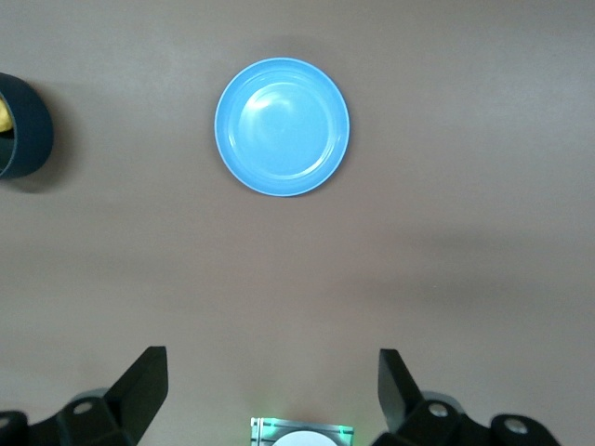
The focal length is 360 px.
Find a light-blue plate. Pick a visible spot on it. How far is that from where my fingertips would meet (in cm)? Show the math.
Where the fingertips would meet: pixel (276, 355), depth ≈ 16.4 cm
Light-blue plate: pixel (282, 116), depth ≈ 54.6 cm
Forward = object depth − fingertip depth = 54.6 − 16.4 = 38.2 cm
Right of the fingertips ≈ -1.6 cm
Down from the fingertips ≈ -22.4 cm
Total distance = √(forward² + right² + down²) = √(38.2² + (-1.6)² + (-22.4)²) = 44.3 cm
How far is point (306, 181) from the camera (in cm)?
56.0
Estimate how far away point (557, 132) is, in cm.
54.1
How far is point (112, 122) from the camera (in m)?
0.561
